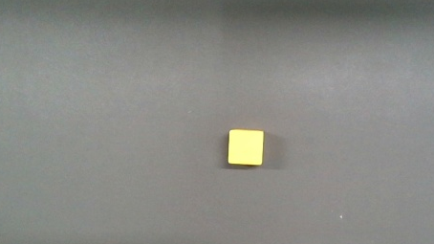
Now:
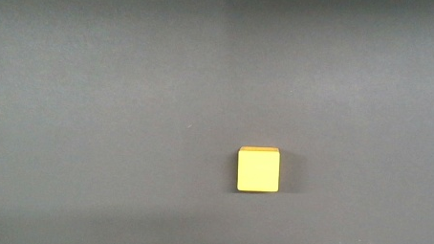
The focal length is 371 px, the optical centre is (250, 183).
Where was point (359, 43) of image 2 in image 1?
[331, 44]
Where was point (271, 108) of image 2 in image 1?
[258, 97]
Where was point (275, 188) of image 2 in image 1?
[259, 162]
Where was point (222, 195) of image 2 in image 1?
[215, 170]
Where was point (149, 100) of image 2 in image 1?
[156, 89]
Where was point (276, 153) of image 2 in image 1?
[261, 133]
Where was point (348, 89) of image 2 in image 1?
[322, 82]
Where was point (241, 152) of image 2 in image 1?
[231, 132]
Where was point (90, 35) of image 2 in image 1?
[108, 35]
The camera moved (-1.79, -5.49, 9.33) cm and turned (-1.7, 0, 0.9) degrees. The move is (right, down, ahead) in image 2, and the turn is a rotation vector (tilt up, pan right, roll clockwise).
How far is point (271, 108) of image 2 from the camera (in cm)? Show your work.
In image 1: (258, 97)
Lens distortion: small
Without the rotation = (258, 97) rotated by (1.7, 0, -0.9) degrees = (257, 85)
Parallax in y = 85 - 108 = -23 px
Pixels from centre = 85 - 183 = -98 px
Depth = (focal length · move down - pixels from centre · move ahead) / parallax = (371 · (-5.49) - (-98) · 9.33) / (-23) = (-2036.79 - (-914.34)) / (-23) = -1122.45 / (-23) = 48.8 cm
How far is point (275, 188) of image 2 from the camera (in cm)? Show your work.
In image 1: (259, 162)
Lens distortion: small
Without the rotation = (259, 162) rotated by (1.7, 0, -0.9) degrees = (259, 151)
Parallax in y = 151 - 188 = -37 px
Pixels from centre = 151 - 183 = -32 px
Depth = (focal length · move down - pixels from centre · move ahead) / parallax = (371 · (-5.49) - (-32) · 9.33) / (-37) = (-2036.79 - (-298.56)) / (-37) = -1738.23 / (-37) = 47.0 cm
